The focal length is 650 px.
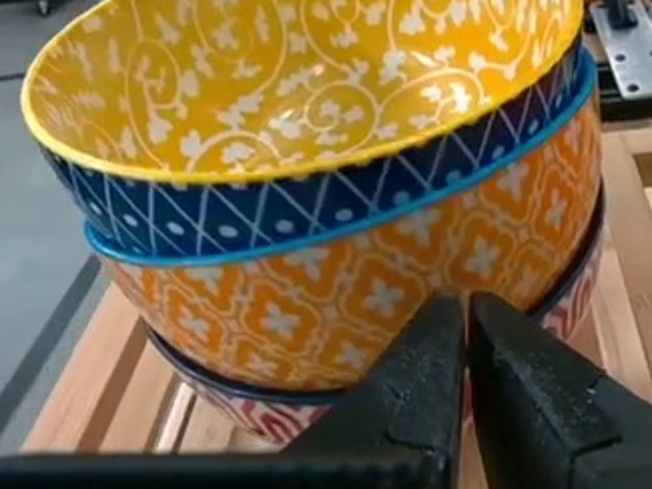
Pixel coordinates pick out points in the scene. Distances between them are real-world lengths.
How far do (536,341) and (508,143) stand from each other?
40 millimetres

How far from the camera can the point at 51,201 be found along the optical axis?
7.878 feet

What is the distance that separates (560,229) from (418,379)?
67 mm

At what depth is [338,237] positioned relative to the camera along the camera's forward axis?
108 millimetres

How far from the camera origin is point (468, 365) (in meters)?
0.095

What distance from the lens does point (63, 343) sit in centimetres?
185.4

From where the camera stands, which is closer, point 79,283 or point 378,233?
point 378,233

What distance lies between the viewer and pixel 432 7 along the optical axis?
0.593ft

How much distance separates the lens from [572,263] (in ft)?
0.445

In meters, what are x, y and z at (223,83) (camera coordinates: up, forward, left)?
(0.049, 0.200, 0.031)

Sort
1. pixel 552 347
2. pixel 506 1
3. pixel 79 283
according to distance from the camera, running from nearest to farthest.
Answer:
pixel 552 347
pixel 506 1
pixel 79 283

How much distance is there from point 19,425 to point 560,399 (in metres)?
1.823

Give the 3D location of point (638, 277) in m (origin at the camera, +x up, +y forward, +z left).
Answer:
(-0.022, 0.397, -0.200)

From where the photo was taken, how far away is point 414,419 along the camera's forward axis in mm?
64

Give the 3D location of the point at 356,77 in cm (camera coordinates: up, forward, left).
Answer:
(5.2, 20.0, -1.0)

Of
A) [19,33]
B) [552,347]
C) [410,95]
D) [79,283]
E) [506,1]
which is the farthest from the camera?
[19,33]

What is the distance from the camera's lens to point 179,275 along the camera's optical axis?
0.118 m

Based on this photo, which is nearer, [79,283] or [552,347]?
[552,347]

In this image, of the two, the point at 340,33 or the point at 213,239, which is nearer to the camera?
the point at 213,239

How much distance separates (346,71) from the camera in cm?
20.1

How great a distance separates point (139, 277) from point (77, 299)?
6.479 feet

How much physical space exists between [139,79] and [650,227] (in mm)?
365

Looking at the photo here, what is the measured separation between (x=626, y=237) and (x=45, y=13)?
4125 mm
